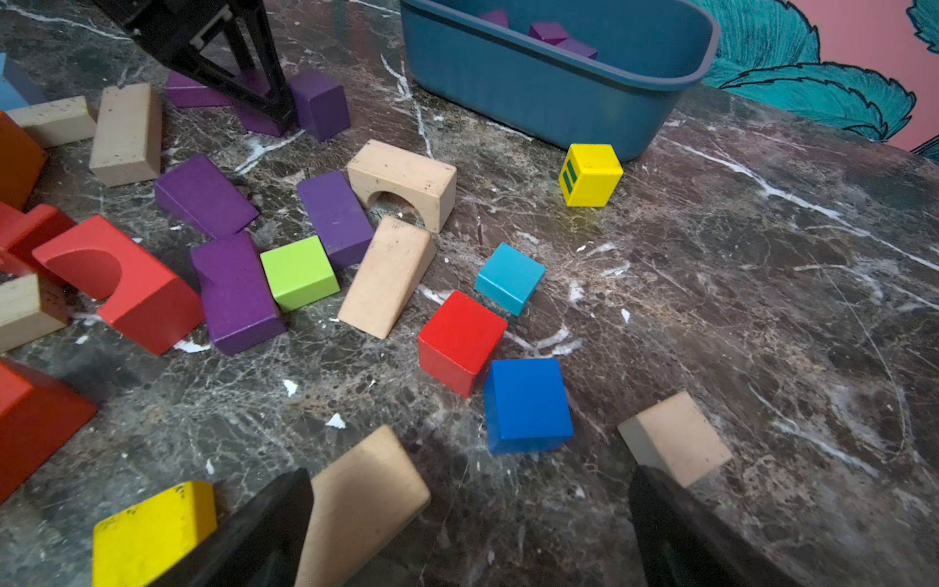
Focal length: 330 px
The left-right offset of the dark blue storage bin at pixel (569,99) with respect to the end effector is 70 millimetres right.
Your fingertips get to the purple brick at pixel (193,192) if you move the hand 156 millimetres left, 56 millimetres up and 129 millimetres forward.
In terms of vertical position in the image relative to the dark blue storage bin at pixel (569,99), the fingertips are further down.
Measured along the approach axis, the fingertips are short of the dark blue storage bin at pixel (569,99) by 201 millimetres.
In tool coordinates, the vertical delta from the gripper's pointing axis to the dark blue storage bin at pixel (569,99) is 103 millimetres up.
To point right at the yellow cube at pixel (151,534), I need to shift 107 millimetres left and 28 millimetres down.
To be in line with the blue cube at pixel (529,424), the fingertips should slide 24 millimetres right.
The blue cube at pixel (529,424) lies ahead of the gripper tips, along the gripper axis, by 31 millimetres.
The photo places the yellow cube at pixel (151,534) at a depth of 112 millimetres.
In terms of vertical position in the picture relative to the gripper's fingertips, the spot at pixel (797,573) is further down.
